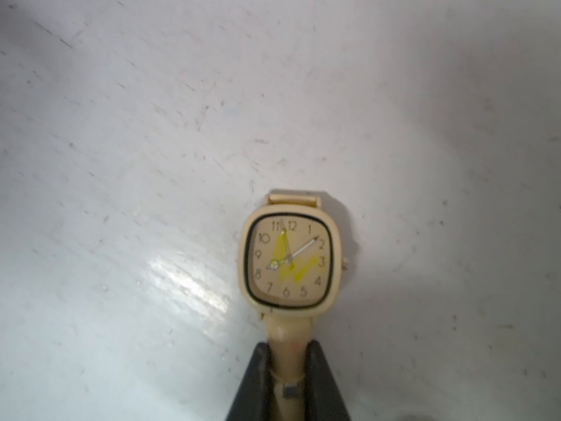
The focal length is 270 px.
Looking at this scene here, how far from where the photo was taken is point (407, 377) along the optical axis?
9.9cm

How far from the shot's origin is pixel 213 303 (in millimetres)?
101

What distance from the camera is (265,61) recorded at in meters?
0.093

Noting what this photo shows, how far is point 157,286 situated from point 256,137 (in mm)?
62

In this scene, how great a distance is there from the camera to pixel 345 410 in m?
0.067

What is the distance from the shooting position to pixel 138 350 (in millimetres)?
103

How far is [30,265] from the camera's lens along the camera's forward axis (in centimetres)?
10.4

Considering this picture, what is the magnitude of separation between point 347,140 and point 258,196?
3.6cm

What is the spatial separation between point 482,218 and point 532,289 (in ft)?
0.097

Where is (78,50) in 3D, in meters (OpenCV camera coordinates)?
(-0.073, -0.054, 0.098)

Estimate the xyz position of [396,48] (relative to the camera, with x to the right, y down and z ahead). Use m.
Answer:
(0.040, -0.052, 0.091)

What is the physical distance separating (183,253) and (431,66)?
0.107 m

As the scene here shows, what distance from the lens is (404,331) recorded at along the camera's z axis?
9.8cm

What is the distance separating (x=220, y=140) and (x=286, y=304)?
0.187 ft

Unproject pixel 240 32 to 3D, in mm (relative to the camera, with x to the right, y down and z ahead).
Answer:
(-14, -58, 93)

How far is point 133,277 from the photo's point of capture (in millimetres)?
101

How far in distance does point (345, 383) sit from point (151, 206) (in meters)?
0.093

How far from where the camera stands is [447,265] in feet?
0.310
